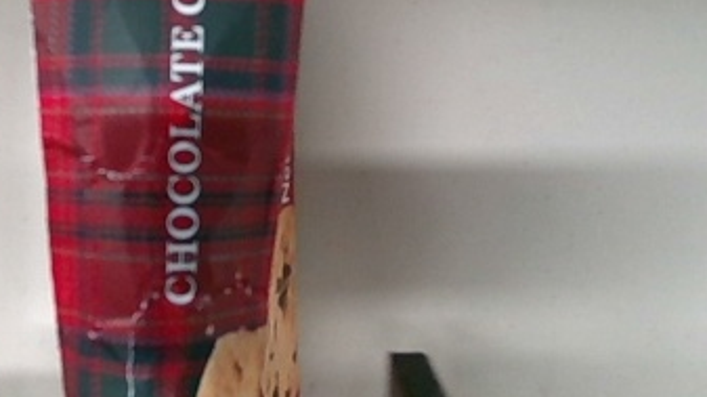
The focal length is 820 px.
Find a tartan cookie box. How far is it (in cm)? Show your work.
Location: (175, 118)
Endpoints: (38, 96), (294, 96)
Size in the image = 294 - 38 = 256 px
Real size ≈ 3.7 cm
Depth = focal length × real size / size in the image = 820 × 3.7 / 256 = 11.9 cm
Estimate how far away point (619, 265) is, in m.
0.181
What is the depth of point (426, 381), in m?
0.138
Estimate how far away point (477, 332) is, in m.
0.179
